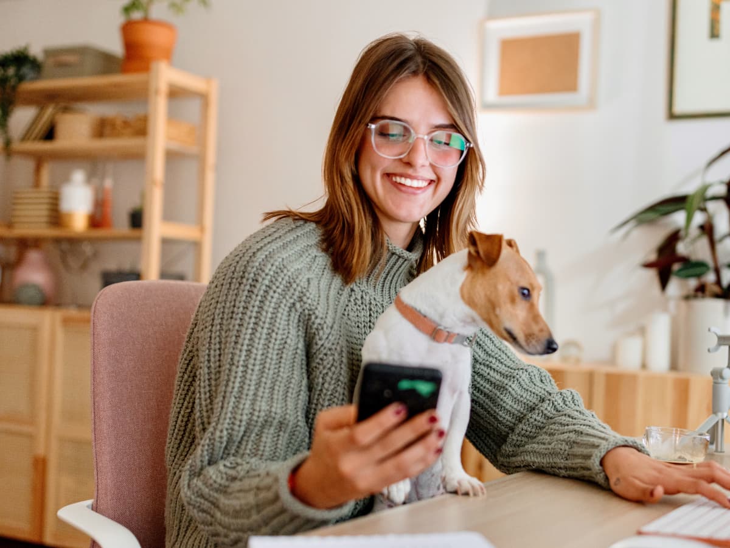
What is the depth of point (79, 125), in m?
3.293
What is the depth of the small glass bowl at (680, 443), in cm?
139.0
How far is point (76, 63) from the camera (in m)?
3.270
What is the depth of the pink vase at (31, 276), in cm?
341.6
